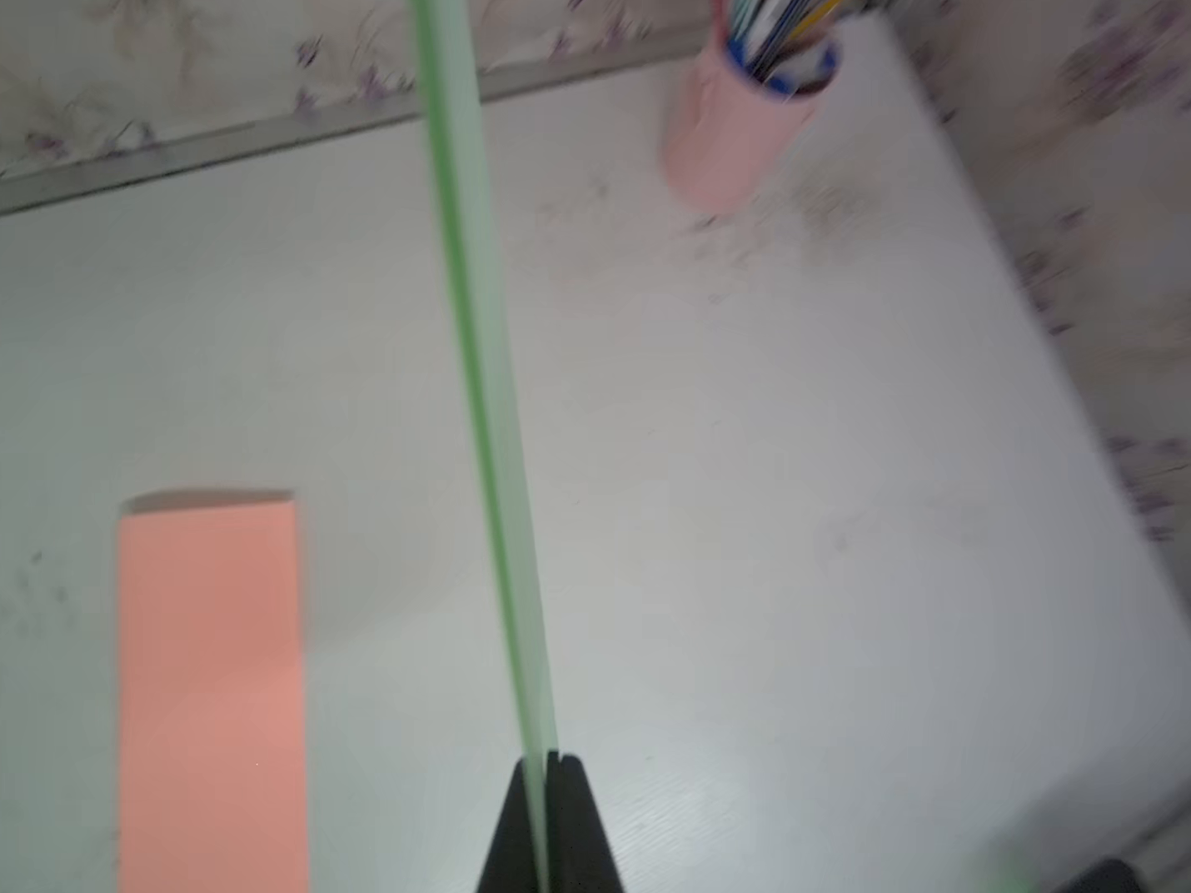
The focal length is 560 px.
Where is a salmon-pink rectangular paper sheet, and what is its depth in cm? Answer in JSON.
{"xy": [214, 891], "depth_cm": 34.2}
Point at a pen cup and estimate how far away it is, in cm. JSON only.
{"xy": [736, 124], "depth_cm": 41.0}
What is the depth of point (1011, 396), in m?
0.494
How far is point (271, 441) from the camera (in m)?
0.397
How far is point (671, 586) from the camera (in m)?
0.418
